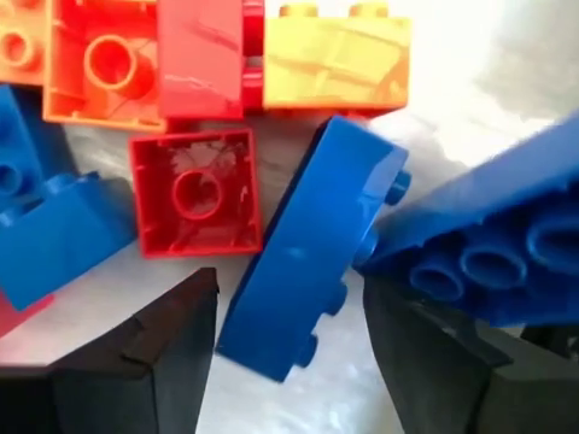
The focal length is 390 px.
The distance from the camera to the blue brick seen at (294, 265) is 9.3 centimeters.
The blue brick seen at (294, 265) lies at a distance from the spot at (422, 410) of about 4.0 centimeters.
Looking at the spot at (17, 339) and the spot at (179, 315), what sits nearer the lens is the spot at (179, 315).
Looking through the camera, the spot at (422, 410) is about 8.2 centimeters away.
The spot at (484, 48) appears at a camera distance of 11.5 centimeters.
The estimated depth of the spot at (329, 81) from the camera is 8.7 centimeters.
The distance from the camera to the spot at (189, 271) comes out to 12.6 centimeters.
The range from the camera to the spot at (414, 362) is 8.5 centimeters.
